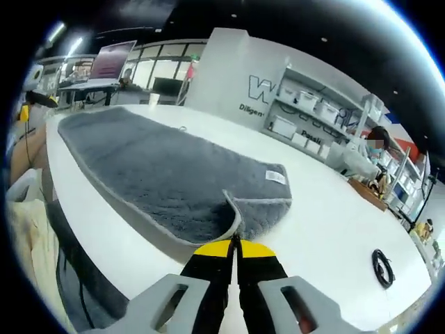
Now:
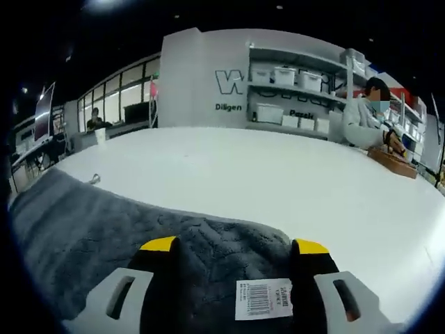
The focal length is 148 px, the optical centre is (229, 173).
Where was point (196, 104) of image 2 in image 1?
[224, 98]
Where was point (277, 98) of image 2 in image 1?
[294, 116]
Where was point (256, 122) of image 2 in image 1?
[270, 130]
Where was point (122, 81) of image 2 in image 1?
[160, 52]
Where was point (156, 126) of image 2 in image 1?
[182, 105]
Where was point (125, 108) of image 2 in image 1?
[156, 78]
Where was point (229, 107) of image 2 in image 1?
[251, 110]
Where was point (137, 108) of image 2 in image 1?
[168, 83]
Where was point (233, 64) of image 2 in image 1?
[267, 74]
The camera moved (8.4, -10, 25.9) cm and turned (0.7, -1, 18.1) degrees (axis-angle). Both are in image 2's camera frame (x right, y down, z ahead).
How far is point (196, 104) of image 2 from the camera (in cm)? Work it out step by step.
Same point in image 1: (224, 98)
Lens distortion: too large to triangulate
Depth ≈ 231.5 cm
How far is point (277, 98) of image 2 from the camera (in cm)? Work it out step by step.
Same point in image 1: (294, 116)
Lens distortion: too large to triangulate
Depth ≈ 210.3 cm
